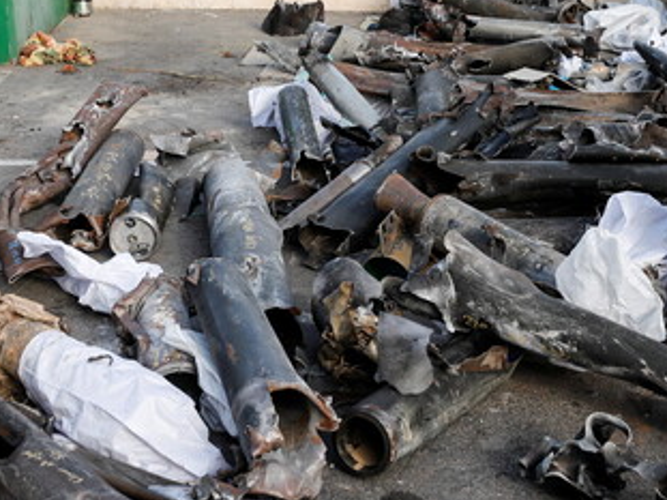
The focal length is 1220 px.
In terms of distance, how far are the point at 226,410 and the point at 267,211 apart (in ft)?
6.65

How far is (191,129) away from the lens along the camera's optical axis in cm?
917

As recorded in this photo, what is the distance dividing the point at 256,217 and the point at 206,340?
1.37 meters

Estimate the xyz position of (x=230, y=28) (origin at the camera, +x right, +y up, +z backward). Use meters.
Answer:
(-1.03, 2.24, -12.37)

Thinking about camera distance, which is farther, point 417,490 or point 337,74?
point 337,74

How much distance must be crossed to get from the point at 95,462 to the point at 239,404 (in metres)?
0.58

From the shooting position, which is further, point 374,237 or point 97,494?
point 374,237

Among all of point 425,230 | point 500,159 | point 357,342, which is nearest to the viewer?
point 357,342

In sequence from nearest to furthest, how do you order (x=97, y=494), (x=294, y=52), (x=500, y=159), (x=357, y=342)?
(x=97, y=494) < (x=357, y=342) < (x=500, y=159) < (x=294, y=52)

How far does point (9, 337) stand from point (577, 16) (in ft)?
24.6

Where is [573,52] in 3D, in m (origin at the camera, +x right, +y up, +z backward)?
(2.02, 1.66, -10.10)

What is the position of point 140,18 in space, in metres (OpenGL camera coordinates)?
(-2.00, 2.42, -12.82)

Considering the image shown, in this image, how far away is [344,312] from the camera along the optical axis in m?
5.15

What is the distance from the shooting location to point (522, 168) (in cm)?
719

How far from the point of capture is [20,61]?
10955 millimetres

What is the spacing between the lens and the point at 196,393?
522cm

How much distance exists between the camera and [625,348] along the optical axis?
16.3 ft

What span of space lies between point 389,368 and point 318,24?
652 cm

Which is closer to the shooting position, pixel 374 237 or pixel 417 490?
pixel 417 490

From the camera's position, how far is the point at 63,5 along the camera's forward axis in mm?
12619

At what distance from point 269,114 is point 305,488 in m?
5.05

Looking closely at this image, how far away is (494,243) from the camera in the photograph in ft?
20.0

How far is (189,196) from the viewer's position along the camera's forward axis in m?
7.43
